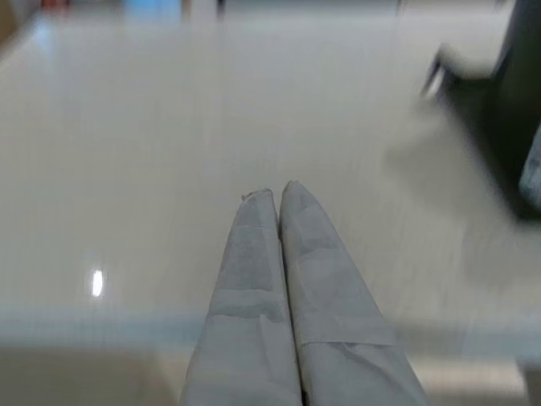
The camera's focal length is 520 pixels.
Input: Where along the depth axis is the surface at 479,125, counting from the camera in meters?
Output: 0.49m
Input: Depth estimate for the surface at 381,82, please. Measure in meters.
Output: 0.58m
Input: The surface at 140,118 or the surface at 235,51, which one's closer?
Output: the surface at 140,118
